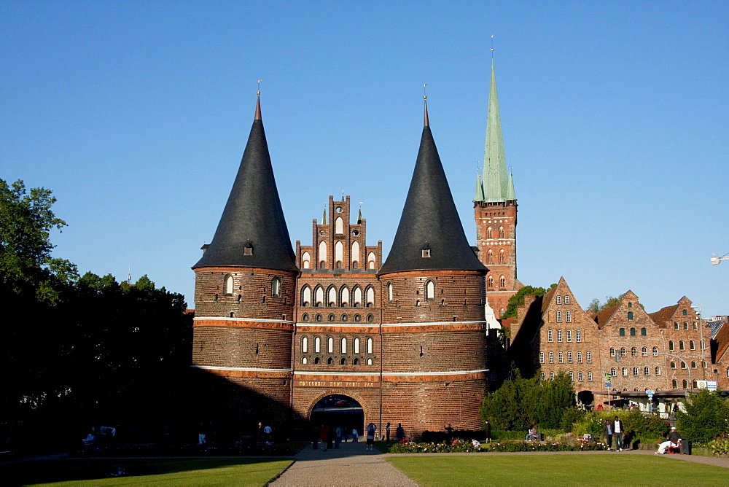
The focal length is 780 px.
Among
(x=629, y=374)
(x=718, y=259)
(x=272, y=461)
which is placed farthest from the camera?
(x=629, y=374)

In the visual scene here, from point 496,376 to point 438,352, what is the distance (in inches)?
942

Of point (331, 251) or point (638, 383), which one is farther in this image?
point (638, 383)

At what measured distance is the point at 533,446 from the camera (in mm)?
34219

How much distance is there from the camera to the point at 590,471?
82.2ft

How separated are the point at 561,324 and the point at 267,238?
31.9 metres

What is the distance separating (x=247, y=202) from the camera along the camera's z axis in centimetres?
4225

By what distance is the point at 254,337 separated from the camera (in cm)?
4081

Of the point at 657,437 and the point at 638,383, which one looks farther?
the point at 638,383

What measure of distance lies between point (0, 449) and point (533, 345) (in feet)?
142

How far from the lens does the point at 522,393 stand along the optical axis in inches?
1590

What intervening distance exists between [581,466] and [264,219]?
72.8ft

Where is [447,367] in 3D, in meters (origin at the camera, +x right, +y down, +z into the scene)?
(4.33, 6.41, 40.50)

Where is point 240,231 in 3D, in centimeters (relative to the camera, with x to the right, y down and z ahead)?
(-664, -64, 4169)

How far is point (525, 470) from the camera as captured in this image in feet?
84.1

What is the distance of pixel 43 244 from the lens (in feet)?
128

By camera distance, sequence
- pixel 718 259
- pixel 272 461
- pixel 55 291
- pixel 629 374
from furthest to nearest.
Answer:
pixel 629 374 > pixel 718 259 > pixel 55 291 > pixel 272 461

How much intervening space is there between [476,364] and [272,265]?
12.0m

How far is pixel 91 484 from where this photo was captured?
73.0 feet

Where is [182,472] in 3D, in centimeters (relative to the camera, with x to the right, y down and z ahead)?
(-595, 750, 2555)

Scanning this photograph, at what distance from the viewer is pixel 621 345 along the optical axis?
6475cm

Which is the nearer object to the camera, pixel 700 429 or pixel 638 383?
pixel 700 429

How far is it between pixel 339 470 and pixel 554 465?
749 centimetres
